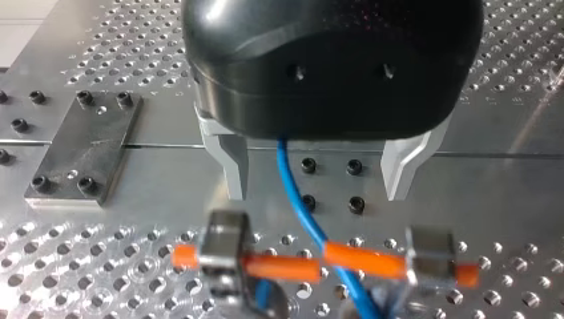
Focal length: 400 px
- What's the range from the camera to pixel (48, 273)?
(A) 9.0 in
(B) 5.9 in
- A
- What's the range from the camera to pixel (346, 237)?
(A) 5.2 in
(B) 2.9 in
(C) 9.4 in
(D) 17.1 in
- C
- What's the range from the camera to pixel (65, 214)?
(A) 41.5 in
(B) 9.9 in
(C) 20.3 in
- B
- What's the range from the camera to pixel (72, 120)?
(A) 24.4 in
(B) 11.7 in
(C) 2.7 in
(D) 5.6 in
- B
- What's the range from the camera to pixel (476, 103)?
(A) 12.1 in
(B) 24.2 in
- A
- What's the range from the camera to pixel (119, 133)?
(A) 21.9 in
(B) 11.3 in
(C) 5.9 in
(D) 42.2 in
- B
